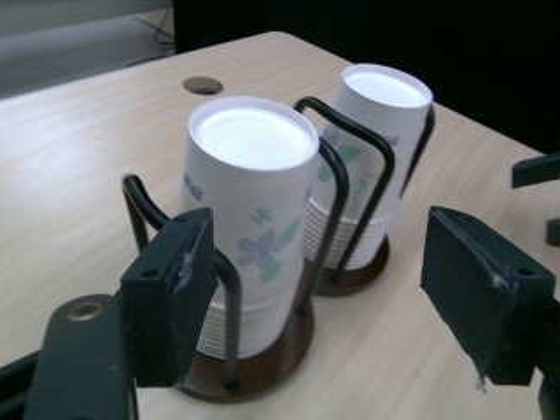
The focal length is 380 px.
Q1. How much extra distance from the camera does the spot at x=237, y=371 have compared with the spot at x=233, y=231, in centimeters?
A1. 4.2 cm.

Q2. Could you check which is nearer to the camera, the spot at x=195, y=46 or the spot at x=245, y=121?
A2. The spot at x=245, y=121.

Q3. depth of the spot at x=249, y=216
Give it in centimeters.
A3. 15.1 cm.

Q4. Depth to the spot at x=506, y=380, please. Give it in centimeters.
A4. 7.1 cm.

